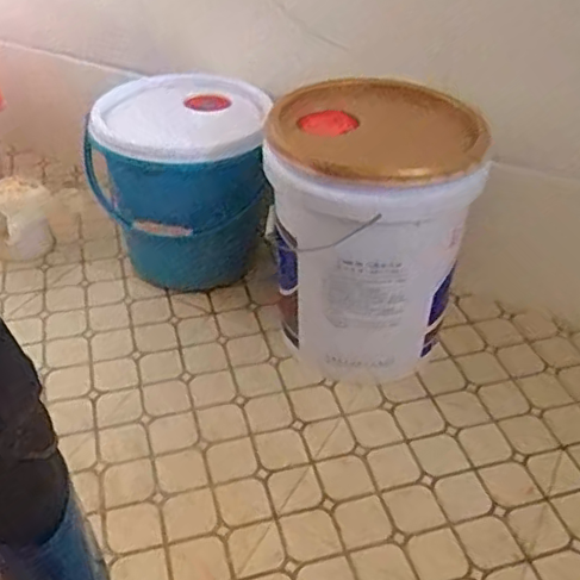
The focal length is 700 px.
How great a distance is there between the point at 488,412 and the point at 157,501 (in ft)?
1.631

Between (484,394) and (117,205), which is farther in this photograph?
(117,205)

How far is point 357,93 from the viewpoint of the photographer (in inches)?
39.52

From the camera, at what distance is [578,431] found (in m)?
1.003

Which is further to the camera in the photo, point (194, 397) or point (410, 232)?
point (194, 397)

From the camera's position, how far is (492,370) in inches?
44.10

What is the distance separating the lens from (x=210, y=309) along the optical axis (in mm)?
1251

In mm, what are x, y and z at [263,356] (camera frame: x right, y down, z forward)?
(-43, 111, 1156)

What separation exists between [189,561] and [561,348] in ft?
2.312

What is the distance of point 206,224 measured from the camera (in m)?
1.203

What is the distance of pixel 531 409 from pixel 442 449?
0.163m

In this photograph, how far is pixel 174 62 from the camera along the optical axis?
1427mm

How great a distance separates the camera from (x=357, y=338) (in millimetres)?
1016

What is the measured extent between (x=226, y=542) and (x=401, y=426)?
30.8cm

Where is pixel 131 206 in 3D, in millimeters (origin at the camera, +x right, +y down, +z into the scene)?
(-264, -139, 1166)

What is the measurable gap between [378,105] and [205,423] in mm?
532

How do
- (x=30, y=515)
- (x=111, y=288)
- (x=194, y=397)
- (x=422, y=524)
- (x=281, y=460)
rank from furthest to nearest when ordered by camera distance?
1. (x=111, y=288)
2. (x=194, y=397)
3. (x=281, y=460)
4. (x=422, y=524)
5. (x=30, y=515)

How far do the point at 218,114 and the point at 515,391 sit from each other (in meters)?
0.676

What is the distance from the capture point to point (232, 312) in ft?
4.066

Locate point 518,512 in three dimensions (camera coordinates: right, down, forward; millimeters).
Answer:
(297, 289, 902)

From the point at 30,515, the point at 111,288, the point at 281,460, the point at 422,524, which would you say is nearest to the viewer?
the point at 30,515

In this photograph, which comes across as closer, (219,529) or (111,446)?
(219,529)

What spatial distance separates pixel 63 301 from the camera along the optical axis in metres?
1.259
